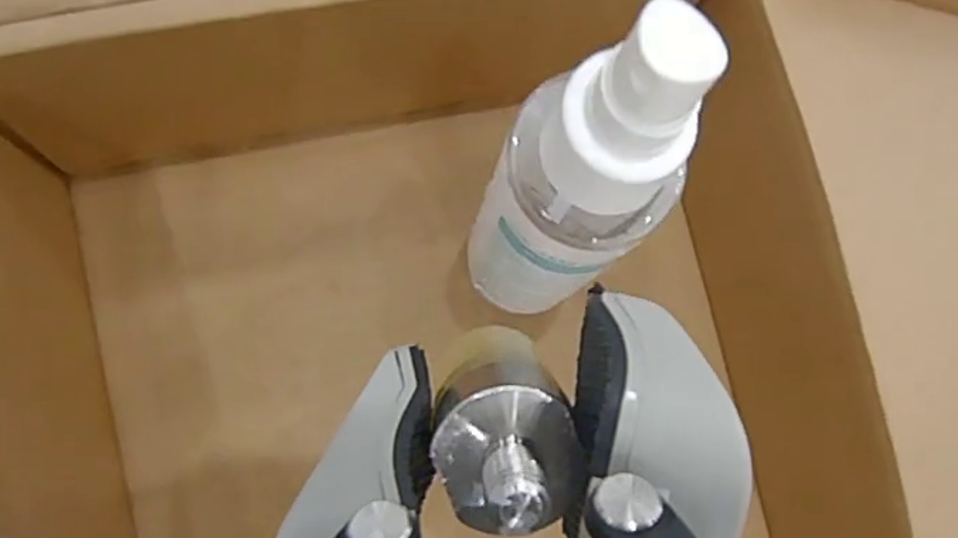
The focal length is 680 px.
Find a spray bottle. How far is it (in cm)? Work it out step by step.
Pixel: (588, 180)
Edge pixels: (531, 93), (659, 221)
Size in the image = sqrt((659 - 531)^2 + (221 - 93)^2) = 181 px
True size ≈ 3.7 cm
Depth = focal length * true size / size in the image = 680 * 3.7 / 181 = 13.9 cm
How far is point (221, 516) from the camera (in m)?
0.210
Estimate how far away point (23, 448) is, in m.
0.154
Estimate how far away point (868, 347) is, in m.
0.181
